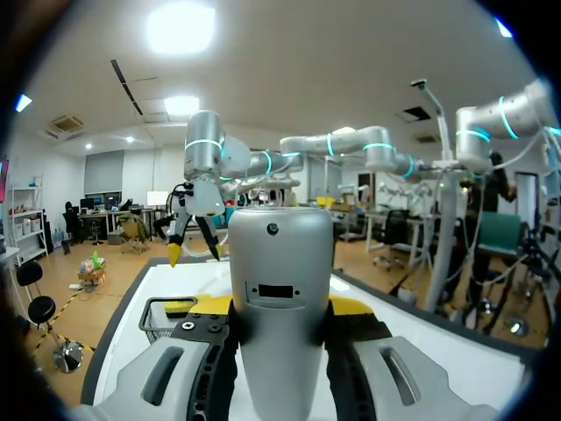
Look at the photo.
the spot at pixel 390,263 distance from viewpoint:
246 centimetres
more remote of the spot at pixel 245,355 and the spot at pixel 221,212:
the spot at pixel 221,212
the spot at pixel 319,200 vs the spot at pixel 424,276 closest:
the spot at pixel 424,276
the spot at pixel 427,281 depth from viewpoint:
184 centimetres
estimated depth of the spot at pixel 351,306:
8 centimetres
